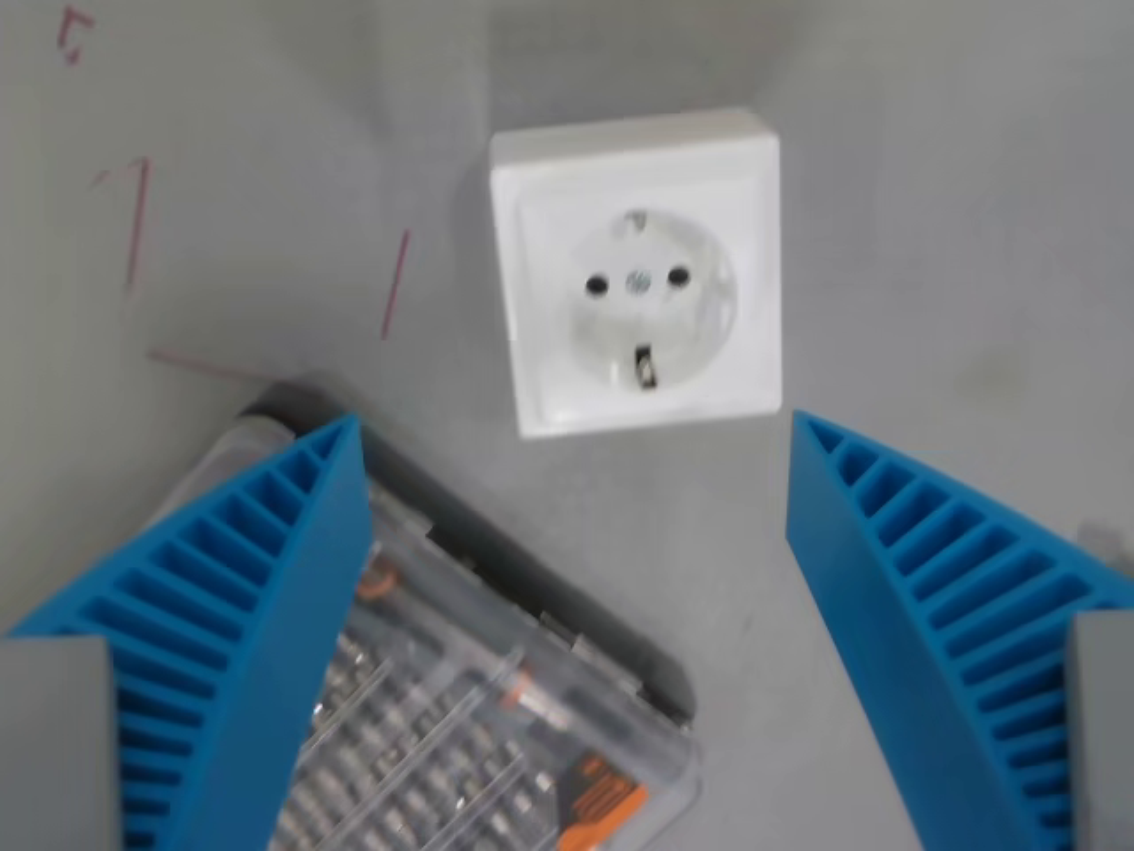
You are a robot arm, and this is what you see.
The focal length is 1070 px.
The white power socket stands 5 cm high.
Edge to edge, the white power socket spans 6 cm.
